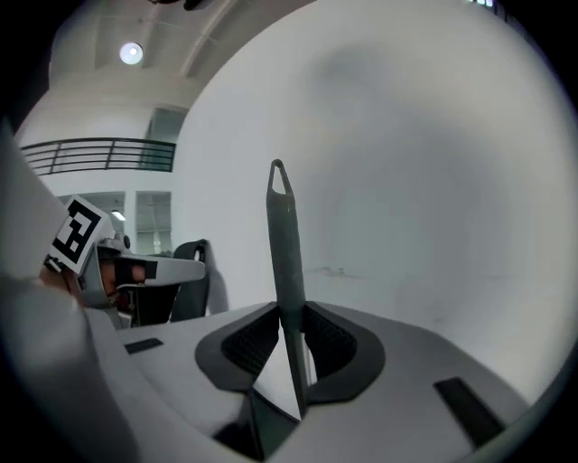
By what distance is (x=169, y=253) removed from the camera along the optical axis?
126.4 centimetres
